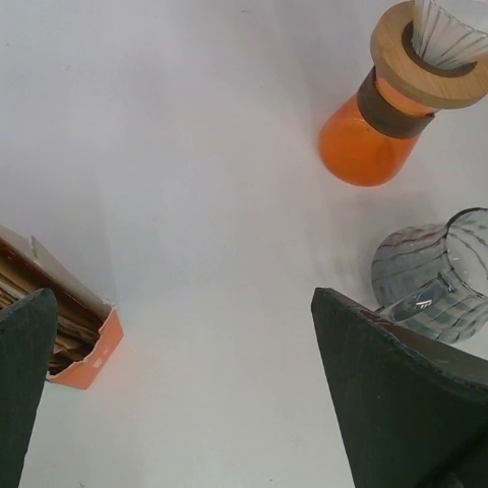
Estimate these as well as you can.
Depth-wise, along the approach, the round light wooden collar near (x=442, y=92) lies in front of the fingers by 205 mm.
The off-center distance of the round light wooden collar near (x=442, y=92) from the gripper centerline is 187 mm right.
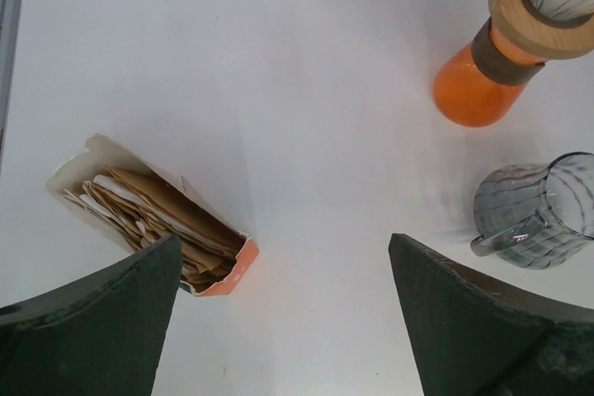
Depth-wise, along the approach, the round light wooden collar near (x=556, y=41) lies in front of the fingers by 186 mm.
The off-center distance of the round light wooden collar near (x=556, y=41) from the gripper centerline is 209 mm right.
